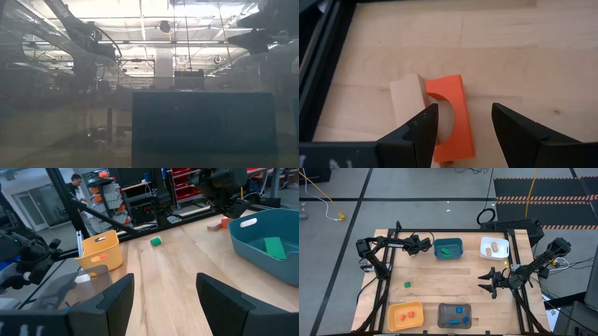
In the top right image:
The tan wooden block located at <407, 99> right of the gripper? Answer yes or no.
no
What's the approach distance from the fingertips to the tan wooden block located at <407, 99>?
1 inch
